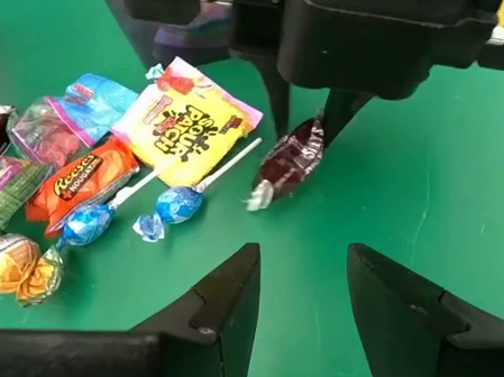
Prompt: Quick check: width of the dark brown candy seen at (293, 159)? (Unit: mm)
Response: 26 mm

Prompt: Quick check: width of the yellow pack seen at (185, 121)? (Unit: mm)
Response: 71 mm

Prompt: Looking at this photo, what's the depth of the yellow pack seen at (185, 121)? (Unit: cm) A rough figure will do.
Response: 24 cm

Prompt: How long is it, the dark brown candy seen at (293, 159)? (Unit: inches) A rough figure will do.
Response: 2 in

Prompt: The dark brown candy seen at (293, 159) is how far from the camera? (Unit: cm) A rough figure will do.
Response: 20 cm

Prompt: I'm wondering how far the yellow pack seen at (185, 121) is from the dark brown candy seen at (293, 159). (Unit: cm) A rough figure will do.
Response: 8 cm

